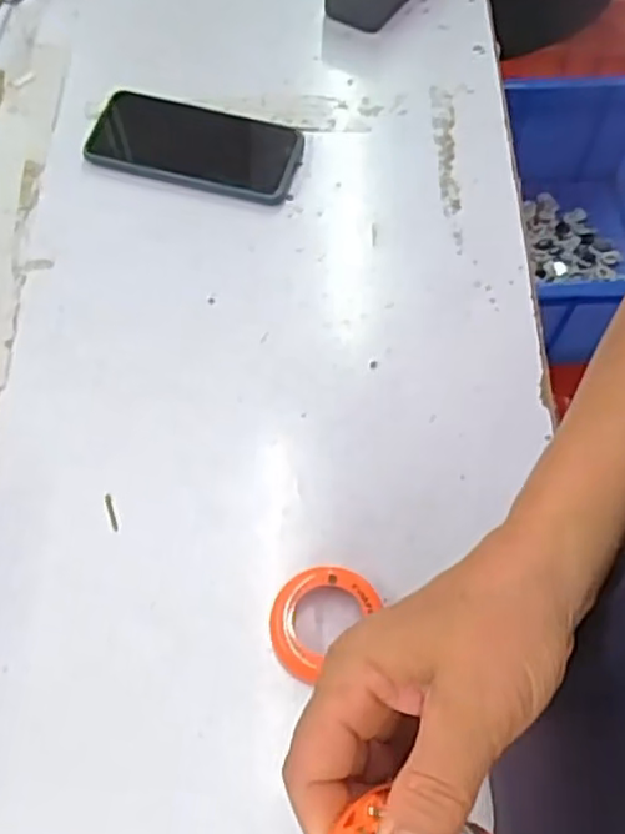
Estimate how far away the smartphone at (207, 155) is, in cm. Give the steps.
Edge pixels: (95, 123), (297, 170)
True size across the view ≈ 16.1 cm
Size in pixels = √((297 − 95)² + (170 − 123)²) = 207 px
Focal length ≈ 810 px
Distance from the camera = focal length × true size / size in pixels = 810 × 16.1 / 207 = 63.0 cm
